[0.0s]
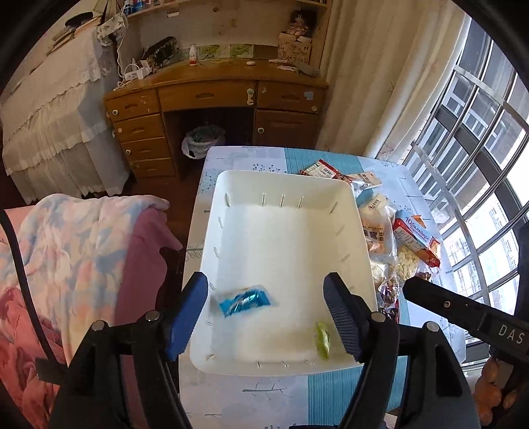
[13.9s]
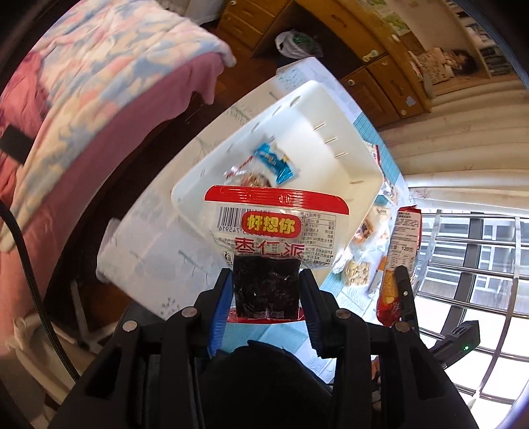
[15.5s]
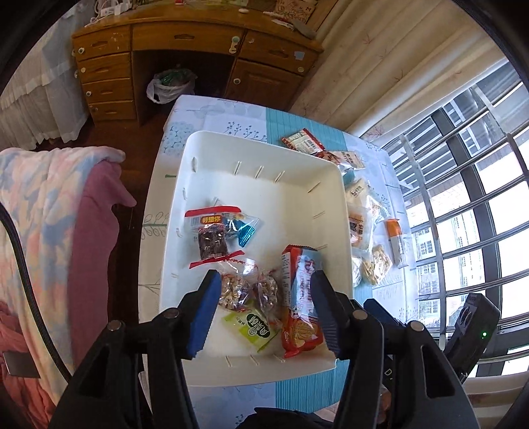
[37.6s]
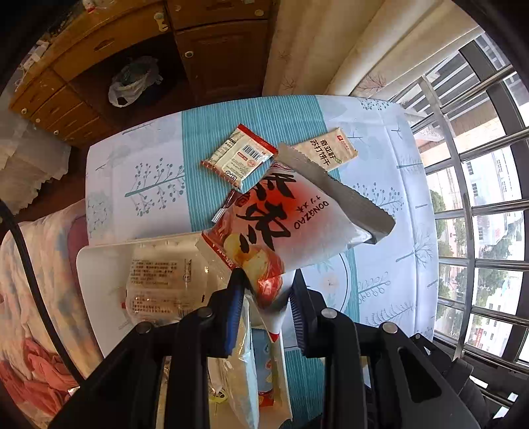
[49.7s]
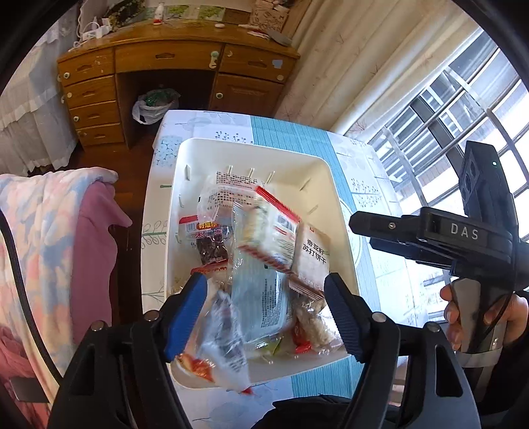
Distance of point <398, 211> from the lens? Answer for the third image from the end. 49.4 cm
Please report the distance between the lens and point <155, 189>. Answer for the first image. 124.5 cm
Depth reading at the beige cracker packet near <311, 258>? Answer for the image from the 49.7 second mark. 26.6 cm
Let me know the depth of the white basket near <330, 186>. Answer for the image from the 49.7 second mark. 32.2 cm
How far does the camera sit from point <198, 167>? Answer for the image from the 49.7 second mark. 31.9 cm
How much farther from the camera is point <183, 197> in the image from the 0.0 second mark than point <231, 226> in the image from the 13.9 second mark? 111.3 cm
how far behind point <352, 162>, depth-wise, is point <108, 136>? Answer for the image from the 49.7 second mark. 34.8 cm
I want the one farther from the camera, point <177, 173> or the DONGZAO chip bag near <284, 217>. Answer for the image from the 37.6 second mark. Point <177, 173>
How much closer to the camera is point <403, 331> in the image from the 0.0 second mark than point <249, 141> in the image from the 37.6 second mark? 21.1 cm
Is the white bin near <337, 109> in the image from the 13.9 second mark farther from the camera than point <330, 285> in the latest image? Yes
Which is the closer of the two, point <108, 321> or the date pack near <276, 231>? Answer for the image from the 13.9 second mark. The date pack near <276, 231>
